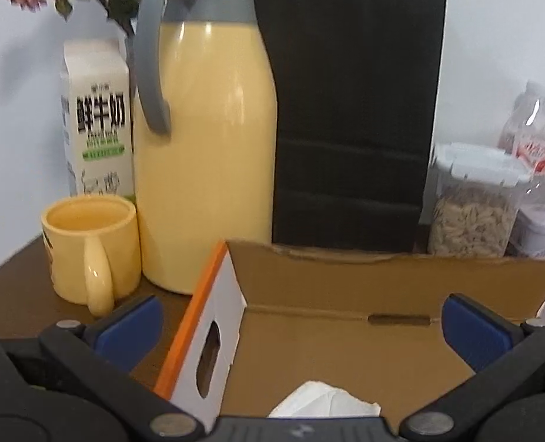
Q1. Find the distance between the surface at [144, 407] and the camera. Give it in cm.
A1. around 6.7 centimeters

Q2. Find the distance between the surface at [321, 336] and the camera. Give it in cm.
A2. around 37.2 centimeters

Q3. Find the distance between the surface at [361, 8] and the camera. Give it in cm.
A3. around 43.4 centimeters

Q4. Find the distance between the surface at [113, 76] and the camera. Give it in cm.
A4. around 45.6 centimeters

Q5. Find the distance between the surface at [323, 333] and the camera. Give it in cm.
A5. around 37.6 centimeters

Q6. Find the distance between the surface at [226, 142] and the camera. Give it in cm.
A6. around 37.5 centimeters

